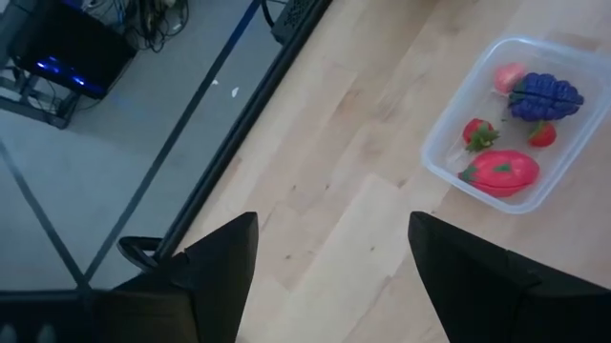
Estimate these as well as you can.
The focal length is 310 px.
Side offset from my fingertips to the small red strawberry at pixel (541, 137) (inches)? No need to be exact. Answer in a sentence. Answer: The lateral shift required before the jaws line up with the small red strawberry at pixel (541, 137) is 9 in right.
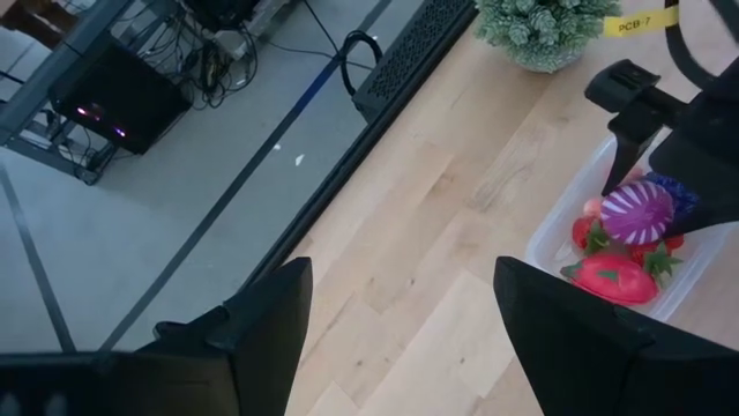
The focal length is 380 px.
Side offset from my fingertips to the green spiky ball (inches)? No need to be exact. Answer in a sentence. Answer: The lateral shift required before the jaws line up with the green spiky ball is 6 in right.
